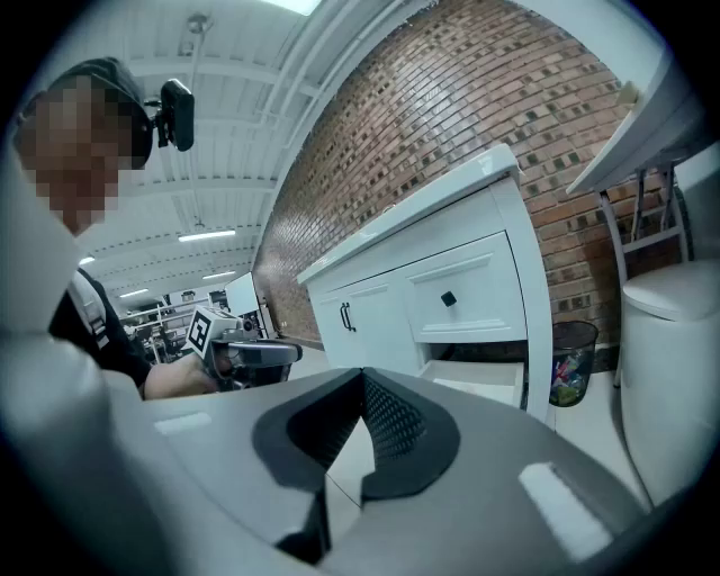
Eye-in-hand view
Seen from the camera, the point at (x=412, y=201) lies at a depth of 352 mm.
Compared with the point at (x=402, y=321), the point at (x=297, y=252) is farther from the lens by 1716 mm.
Looking through the camera, the point at (x=473, y=374) is about 370 mm away.
The depth of the point at (x=375, y=224) is 450 mm.
The actual distance between the point at (x=402, y=321) and the point at (x=473, y=374) is close to 245 mm.
From the viewpoint of this photo, the point at (x=260, y=313) is 3547 mm away.
Relative to the camera, the point at (x=288, y=188) sits at a depth of 2188 mm.
